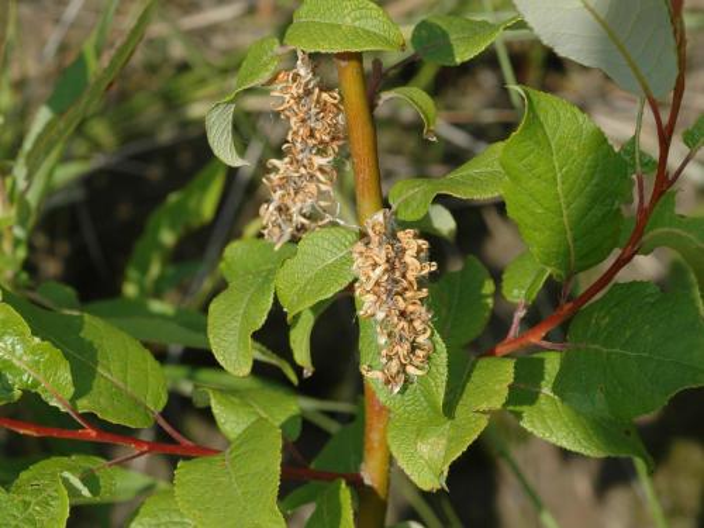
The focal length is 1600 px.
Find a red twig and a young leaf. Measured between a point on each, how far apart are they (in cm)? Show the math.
Red twig: pixel (639, 221), depth ≈ 32.9 cm
Young leaf: pixel (563, 185), depth ≈ 32.4 cm
Offset across the image ≈ 1.8 cm
Depth offset = 32.9 - 32.4 = 0.5 cm
Distance = sqrt(offset across the image^2 + depth offset^2) = sqrt(1.8^2 + 0.5^2) = 1.9 cm
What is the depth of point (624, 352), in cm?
34.5
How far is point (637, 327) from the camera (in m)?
0.345
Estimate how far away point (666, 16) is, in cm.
30.8
